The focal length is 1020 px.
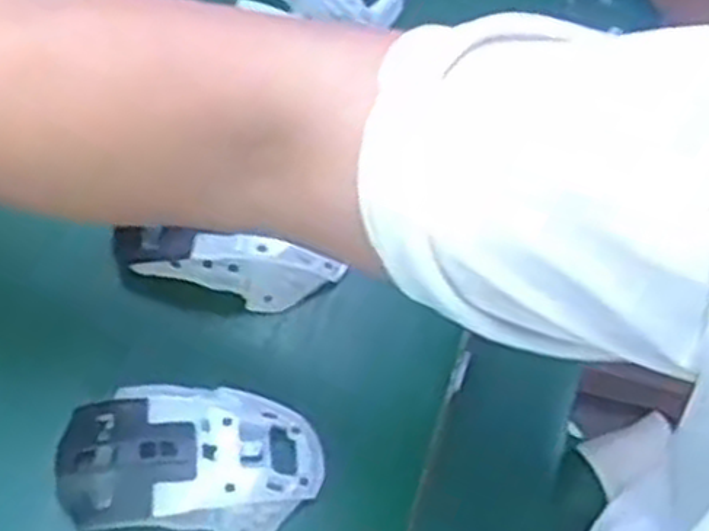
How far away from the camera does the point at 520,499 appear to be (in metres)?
0.52

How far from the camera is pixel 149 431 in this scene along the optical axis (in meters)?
0.45

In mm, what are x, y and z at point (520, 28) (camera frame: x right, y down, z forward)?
(52, -78, 340)

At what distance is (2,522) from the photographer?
1.847ft

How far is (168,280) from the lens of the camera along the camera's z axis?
513mm

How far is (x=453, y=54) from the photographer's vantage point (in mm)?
341

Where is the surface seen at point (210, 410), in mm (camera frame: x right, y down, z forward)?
(-65, 64, 459)

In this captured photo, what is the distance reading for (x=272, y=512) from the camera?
0.46m

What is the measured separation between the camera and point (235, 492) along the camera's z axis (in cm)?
44.5

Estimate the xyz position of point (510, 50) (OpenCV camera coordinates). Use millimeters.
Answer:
(49, -71, 341)

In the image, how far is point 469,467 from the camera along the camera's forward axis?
506mm

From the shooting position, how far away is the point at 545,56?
0.34m
